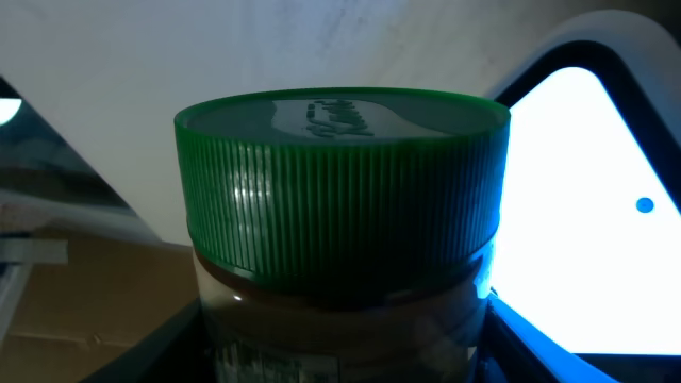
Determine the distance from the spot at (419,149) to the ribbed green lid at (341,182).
1.3 cm
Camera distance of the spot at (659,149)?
7.9 cm
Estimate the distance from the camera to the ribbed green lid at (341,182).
5.2 cm
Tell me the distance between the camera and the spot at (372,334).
6.1 cm
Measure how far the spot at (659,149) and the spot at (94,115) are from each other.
35.5 cm
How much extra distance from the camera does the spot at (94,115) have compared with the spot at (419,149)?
23.7 cm
